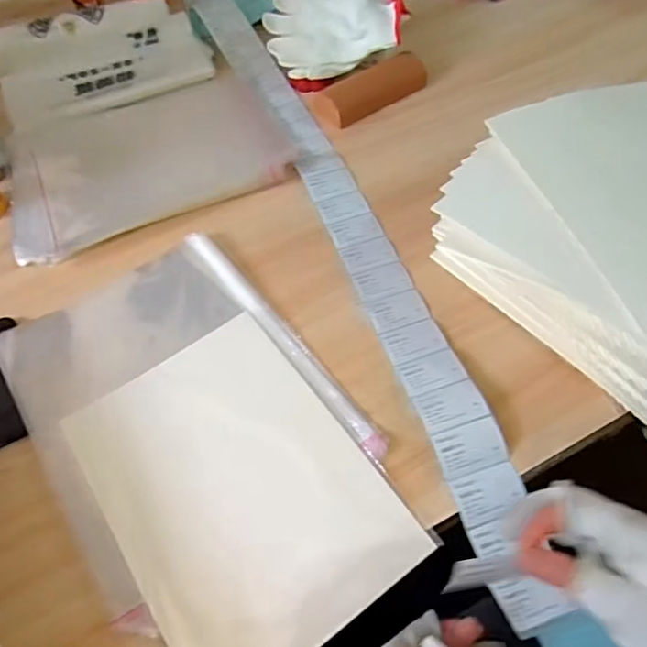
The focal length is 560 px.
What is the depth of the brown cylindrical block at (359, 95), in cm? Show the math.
Edges: (315, 116), (423, 63)
Physical span ≈ 16.3 cm
Span in the image = √((423 − 315)² + (116 − 63)²) = 120 px
Distance from the camera = focal length × physical span ÷ span in the image = 560 × 16.3 ÷ 120 = 76.1 cm
